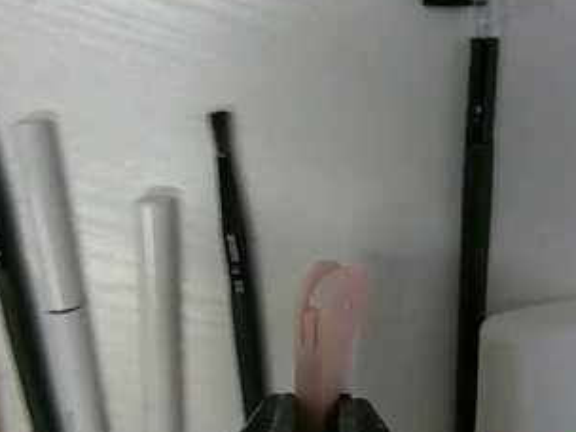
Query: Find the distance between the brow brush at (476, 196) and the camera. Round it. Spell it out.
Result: sixteen centimetres
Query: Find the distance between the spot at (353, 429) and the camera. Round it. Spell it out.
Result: twelve centimetres
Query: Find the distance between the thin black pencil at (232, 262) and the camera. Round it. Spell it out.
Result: sixteen centimetres
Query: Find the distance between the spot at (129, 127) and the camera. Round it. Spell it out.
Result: sixteen centimetres
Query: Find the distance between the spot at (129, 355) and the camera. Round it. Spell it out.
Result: seventeen centimetres
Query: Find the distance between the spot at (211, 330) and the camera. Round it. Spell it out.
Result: seventeen centimetres
